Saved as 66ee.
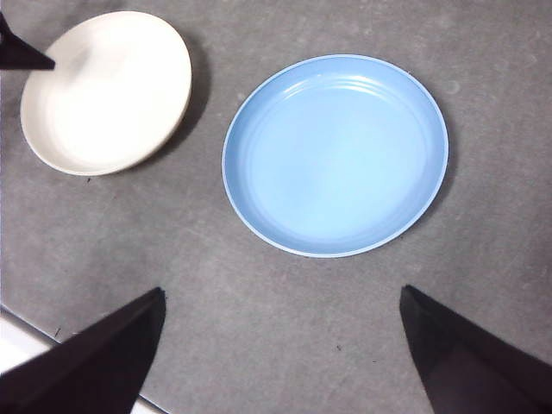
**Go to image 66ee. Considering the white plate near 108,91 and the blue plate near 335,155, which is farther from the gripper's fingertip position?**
The white plate

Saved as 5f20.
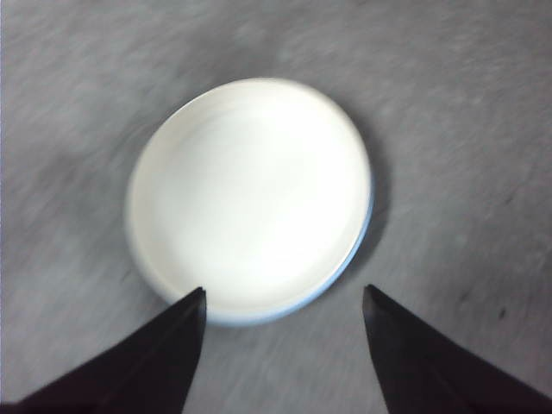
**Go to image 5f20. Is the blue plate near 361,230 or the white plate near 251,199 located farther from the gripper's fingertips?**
The white plate

